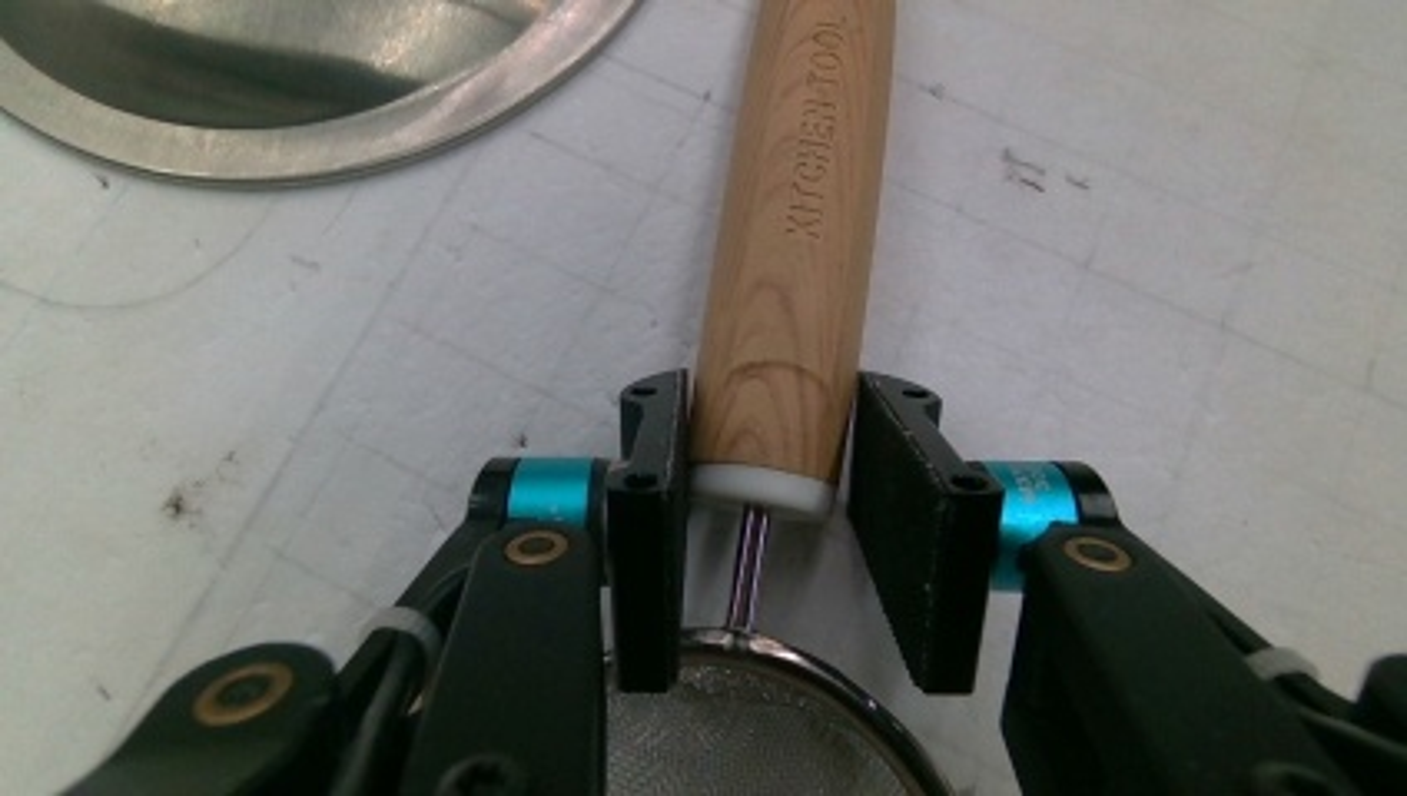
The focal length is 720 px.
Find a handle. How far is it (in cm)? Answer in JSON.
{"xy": [778, 356], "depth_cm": 9.3}
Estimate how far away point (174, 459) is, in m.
0.108
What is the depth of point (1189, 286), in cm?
11.9
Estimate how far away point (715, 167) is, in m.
0.123
